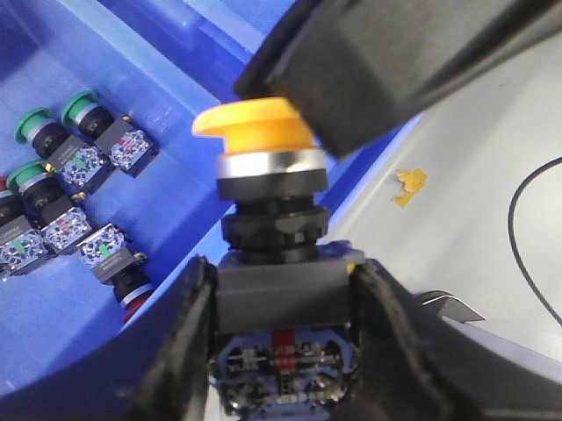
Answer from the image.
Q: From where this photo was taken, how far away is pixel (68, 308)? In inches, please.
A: Its depth is about 14.2 inches.
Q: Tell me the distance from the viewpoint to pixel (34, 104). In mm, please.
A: Roughly 395 millimetres.
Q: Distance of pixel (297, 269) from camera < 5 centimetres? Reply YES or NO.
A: NO.
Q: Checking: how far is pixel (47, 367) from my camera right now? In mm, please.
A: Its depth is about 348 millimetres.
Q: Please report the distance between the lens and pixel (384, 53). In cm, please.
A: 7.4 centimetres.
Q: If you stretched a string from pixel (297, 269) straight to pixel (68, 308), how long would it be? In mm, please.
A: About 319 millimetres, straight-line.
